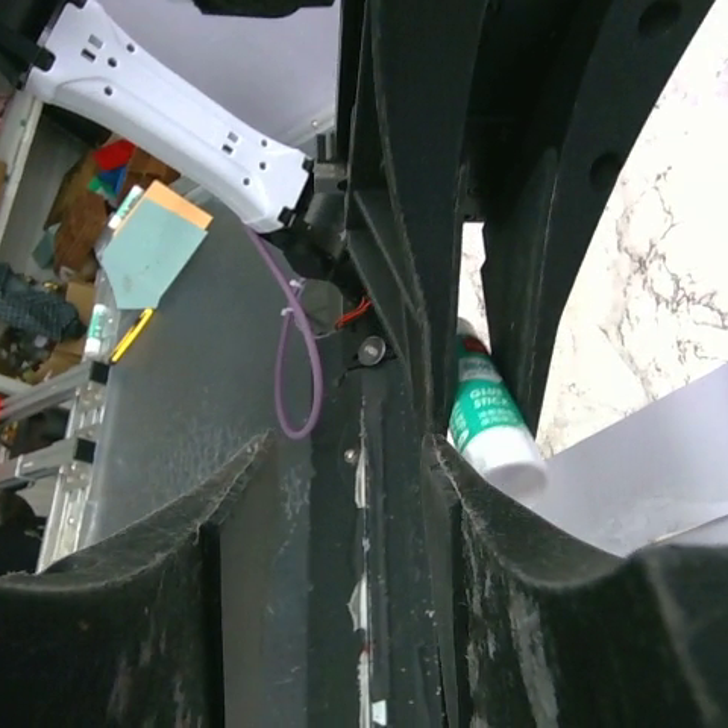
the glue stick horizontal offset from tool tip = 1.3 inches right.
